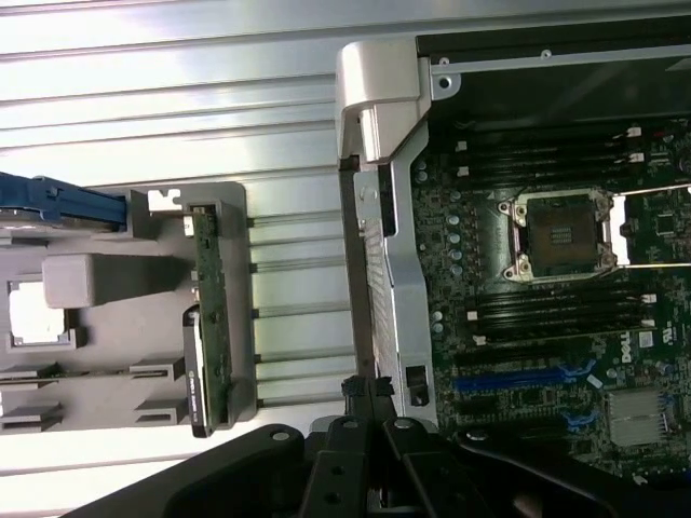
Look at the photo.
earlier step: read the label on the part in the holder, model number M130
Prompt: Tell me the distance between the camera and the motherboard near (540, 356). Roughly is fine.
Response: Roughly 36 centimetres.

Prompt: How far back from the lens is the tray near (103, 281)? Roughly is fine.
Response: Roughly 23 centimetres.

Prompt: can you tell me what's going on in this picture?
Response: a dark gripper reaches in between an open computer case with its circuit board showing and a holder with several computer parts in it.

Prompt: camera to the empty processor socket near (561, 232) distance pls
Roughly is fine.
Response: Roughly 35 centimetres.

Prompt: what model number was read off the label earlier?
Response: the model number was M130.

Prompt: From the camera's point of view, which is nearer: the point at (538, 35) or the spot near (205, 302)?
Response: The point at (538, 35).

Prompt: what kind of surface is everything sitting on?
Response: a shiny, ridged metal surface

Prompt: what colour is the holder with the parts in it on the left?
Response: it's grey.

